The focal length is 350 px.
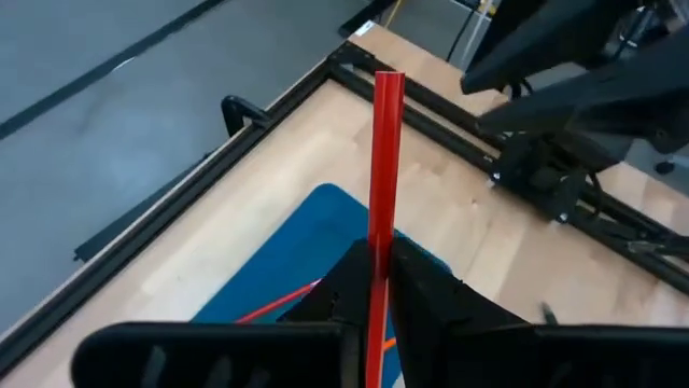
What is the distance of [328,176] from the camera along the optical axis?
0.49 m

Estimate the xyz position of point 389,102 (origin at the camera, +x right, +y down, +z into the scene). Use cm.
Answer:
(1.0, -2.4, 8.8)

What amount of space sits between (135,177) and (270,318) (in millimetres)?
1244

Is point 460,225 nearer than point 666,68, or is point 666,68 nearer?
point 666,68

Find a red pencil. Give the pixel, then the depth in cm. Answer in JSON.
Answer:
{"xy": [379, 184], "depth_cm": 9.6}

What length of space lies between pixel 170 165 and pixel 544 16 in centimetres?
149.3

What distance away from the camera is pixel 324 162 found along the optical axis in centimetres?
50.5

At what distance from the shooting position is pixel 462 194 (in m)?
0.51

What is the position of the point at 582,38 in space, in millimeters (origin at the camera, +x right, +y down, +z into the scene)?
(104, -70, 152)

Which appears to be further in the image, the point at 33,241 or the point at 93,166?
the point at 93,166

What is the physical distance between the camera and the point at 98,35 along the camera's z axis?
1683 millimetres

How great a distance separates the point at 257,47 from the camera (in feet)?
5.87

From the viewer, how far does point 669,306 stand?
0.47 meters

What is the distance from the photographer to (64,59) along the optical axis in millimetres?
1585

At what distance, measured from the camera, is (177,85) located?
1600 millimetres

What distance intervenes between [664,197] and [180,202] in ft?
2.39

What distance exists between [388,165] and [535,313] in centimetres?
44.0

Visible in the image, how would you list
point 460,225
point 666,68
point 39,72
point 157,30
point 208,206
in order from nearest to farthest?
point 666,68
point 208,206
point 460,225
point 39,72
point 157,30
